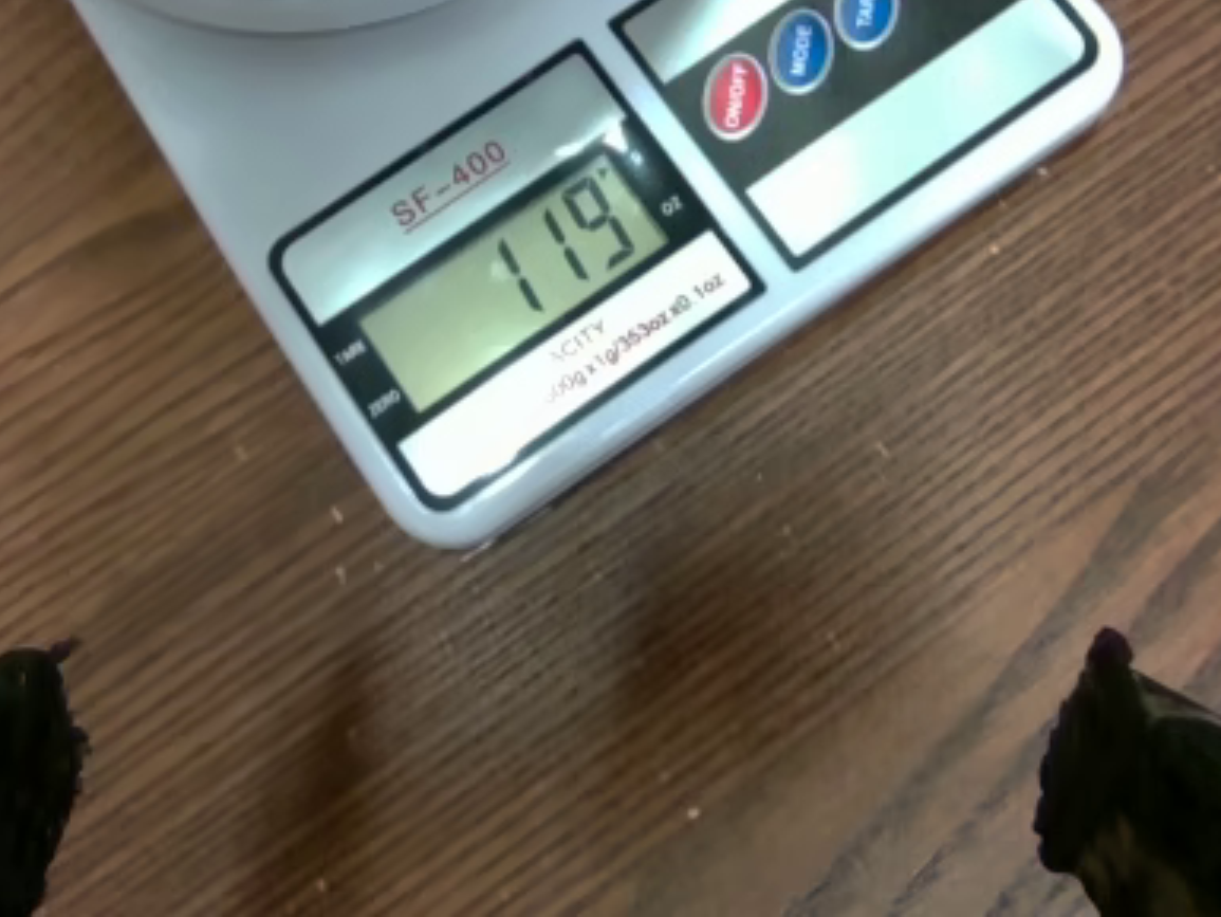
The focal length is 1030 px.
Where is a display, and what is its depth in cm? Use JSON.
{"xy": [559, 245], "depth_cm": 17.7}
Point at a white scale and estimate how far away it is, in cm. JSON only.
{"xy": [566, 138], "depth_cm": 18.0}
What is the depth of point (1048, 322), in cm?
18.3
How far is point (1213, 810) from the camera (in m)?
0.074
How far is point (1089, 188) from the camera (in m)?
0.188
